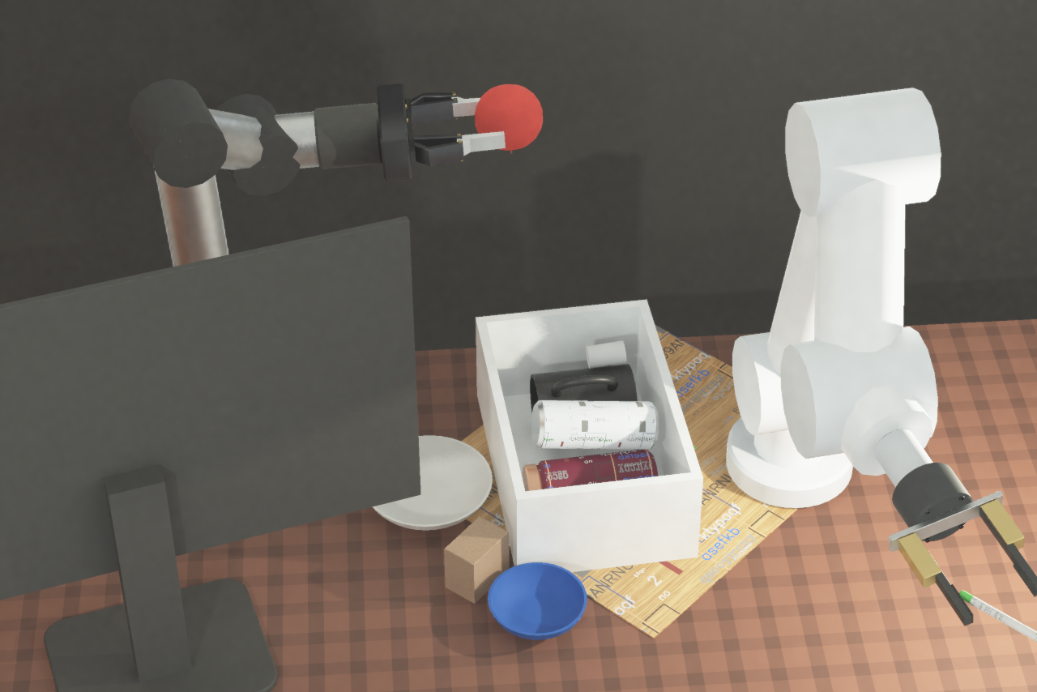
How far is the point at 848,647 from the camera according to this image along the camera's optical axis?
238.7 centimetres

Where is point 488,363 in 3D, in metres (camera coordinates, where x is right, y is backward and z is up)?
(-0.033, -2.546, -0.020)

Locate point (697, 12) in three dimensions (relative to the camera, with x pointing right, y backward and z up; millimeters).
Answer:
(226, -2872, 421)

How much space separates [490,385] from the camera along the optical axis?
8.274 ft

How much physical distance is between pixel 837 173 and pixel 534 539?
55.2 centimetres

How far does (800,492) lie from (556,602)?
307 mm

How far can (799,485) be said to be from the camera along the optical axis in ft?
8.262

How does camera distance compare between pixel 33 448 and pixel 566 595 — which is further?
pixel 566 595

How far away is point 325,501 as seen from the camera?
2306 mm

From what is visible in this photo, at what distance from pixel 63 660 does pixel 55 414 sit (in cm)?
36.5

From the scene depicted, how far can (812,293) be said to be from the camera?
7.578 ft

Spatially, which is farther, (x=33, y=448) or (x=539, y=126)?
(x=539, y=126)

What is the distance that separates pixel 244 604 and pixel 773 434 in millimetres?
608

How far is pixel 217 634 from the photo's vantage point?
7.843ft

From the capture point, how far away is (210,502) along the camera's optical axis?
7.390ft

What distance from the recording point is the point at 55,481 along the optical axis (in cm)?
216.6

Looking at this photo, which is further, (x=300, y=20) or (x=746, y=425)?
(x=300, y=20)
